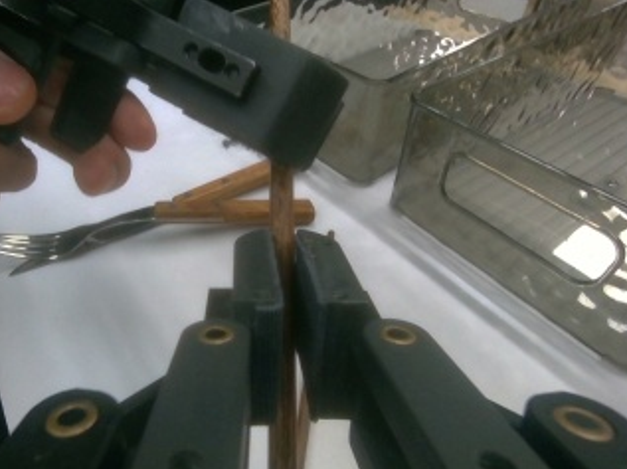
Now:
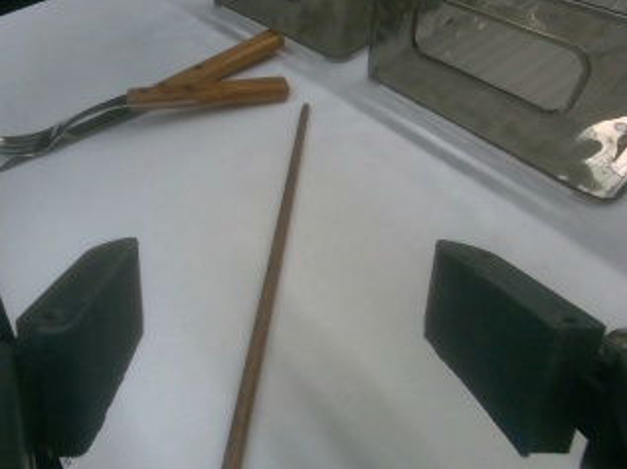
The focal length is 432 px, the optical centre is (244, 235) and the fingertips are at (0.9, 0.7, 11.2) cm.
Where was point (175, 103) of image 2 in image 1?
[202, 220]
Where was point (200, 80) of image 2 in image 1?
[226, 193]
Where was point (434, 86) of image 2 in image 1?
[456, 223]
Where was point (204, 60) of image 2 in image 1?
[231, 173]
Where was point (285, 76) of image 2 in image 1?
[311, 197]
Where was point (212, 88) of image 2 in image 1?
[241, 207]
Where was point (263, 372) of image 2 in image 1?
out of view
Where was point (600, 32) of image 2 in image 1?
out of view
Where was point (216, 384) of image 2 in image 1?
out of view
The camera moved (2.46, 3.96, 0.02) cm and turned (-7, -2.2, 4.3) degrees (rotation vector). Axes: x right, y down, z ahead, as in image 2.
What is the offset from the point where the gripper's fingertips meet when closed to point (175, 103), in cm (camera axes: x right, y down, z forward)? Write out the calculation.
Match in image 1: (202, 220)
Lens distortion: small
With the camera's turn undone = (202, 220) rotated by (7, 2.2, -4.3) degrees = (215, 169)
Shift in y = 169 - 103 = 66 px
Pixels from centre = 169 - 235 = -66 px
Depth = (focal length * move down - pixels from centre * move ahead) / shift = (432 * 3.96 - (-66) * 0.02) / 66 = (1710.72 - (-1.32)) / 66 = 1712.04 / 66 = 25.9 cm
Right of the camera = (x - centre x) * depth / focal length = (175 - 244) * 25.9 / 432 = -4.1 cm
Down from the camera = (y - centre y) * depth / focal length = (103 - 235) * 25.9 / 432 = -7.9 cm
From the fingertips = (right, down, depth) - fingertips = (-4.1, -7.9, 25.9) - (0.9, 0.7, 11.2) = (-5.0, -8.6, 14.7) cm
Is that point where the fingertips would close? no
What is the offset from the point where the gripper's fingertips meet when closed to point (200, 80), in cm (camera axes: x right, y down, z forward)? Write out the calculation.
Match in image 1: (226, 193)
Lens distortion: small
With the camera's turn undone = (226, 193) rotated by (7, 2.2, -4.3) degrees = (237, 140)
Shift in y = 140 - 80 = 60 px
Pixels from centre = 140 - 235 = -95 px
Depth = (focal length * move down - pixels from centre * move ahead) / shift = (432 * 3.96 - (-95) * 0.02) / 60 = (1710.72 - (-1.9)) / 60 = 1712.62 / 60 = 28.5 cm
Right of the camera = (x - centre x) * depth / focal length = (200 - 244) * 28.5 / 432 = -2.9 cm
Down from the camera = (y - centre y) * depth / focal length = (80 - 235) * 28.5 / 432 = -10.2 cm
From the fingertips = (right, down, depth) - fingertips = (-2.9, -10.2, 28.5) - (0.9, 0.7, 11.2) = (-3.8, -10.9, 17.3) cm
Is that point where the fingertips would close? no
